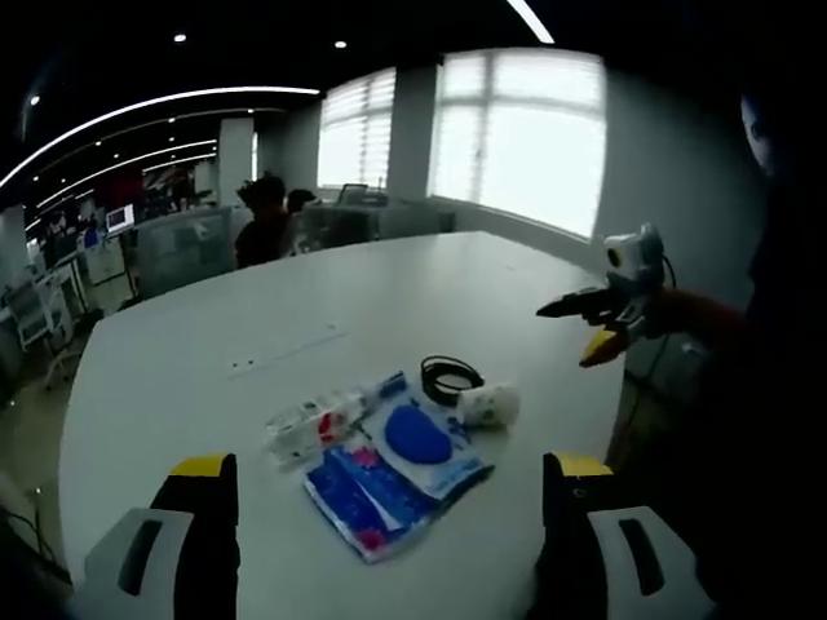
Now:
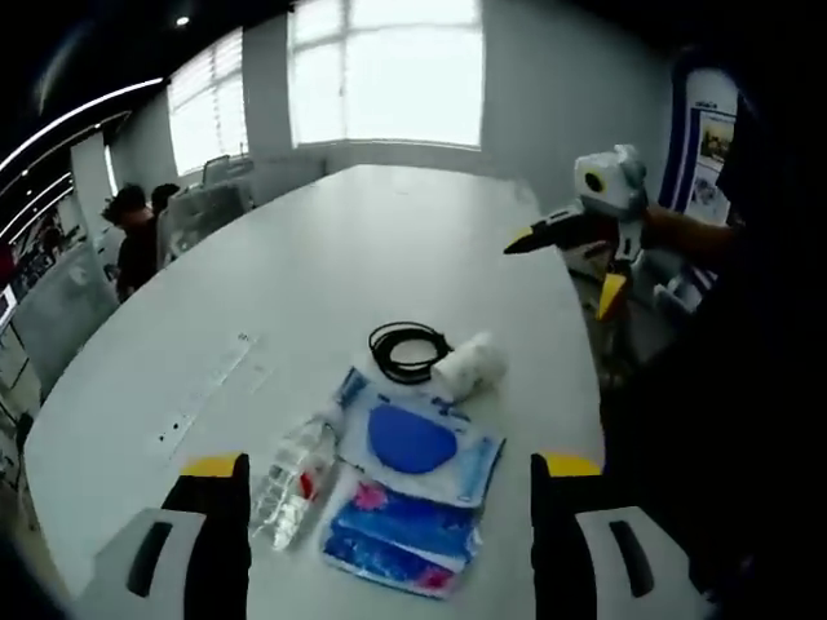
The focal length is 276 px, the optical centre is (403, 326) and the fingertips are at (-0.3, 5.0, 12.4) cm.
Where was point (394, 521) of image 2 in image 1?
[373, 480]
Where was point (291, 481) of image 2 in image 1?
[316, 414]
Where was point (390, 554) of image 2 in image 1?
[354, 500]
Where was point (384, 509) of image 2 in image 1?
[369, 469]
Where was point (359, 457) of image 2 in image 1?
[373, 431]
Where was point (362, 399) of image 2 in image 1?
[398, 396]
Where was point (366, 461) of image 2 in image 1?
[376, 435]
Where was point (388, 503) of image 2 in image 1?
[375, 466]
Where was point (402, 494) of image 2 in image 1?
[389, 465]
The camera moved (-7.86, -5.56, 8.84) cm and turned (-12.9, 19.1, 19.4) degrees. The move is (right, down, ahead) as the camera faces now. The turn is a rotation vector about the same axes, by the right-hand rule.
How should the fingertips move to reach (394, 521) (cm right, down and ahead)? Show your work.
In image 1: (373, 480)
Lens distortion: too large to triangulate
Depth ≈ 22.2 cm
Right of the camera ≈ -0.9 cm
Down from the camera ≈ 19.1 cm
Offset = (right, down, depth) - fingertips = (-0.9, 19.1, 22.2) - (-0.3, 5.0, 12.4) = (-0.6, 14.1, 9.8) cm
Would the fingertips close on that exact spot? no
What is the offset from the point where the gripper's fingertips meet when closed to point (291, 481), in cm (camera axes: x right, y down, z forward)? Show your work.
In image 1: (316, 414)
Lens distortion: too large to triangulate
Depth ≈ 22.1 cm
Right of the camera ≈ -10.9 cm
Down from the camera ≈ 15.0 cm
Offset = (right, down, depth) - fingertips = (-10.9, 15.0, 22.1) - (-0.3, 5.0, 12.4) = (-10.6, 10.0, 9.7) cm
Would the fingertips close on that exact spot? no
